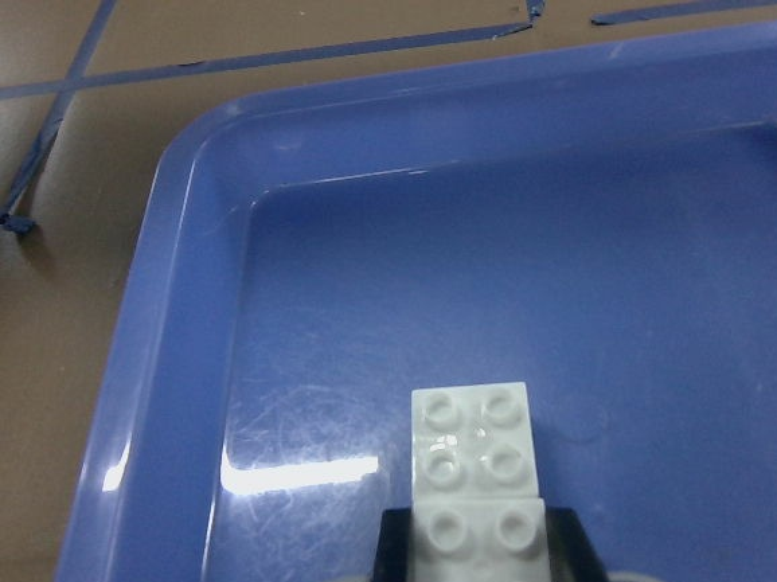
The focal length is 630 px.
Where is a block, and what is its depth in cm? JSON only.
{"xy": [473, 450], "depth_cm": 16.2}
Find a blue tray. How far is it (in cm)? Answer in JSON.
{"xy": [613, 227], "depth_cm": 22.6}
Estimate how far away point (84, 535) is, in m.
0.154
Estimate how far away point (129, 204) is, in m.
0.264
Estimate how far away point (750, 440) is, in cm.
17.7
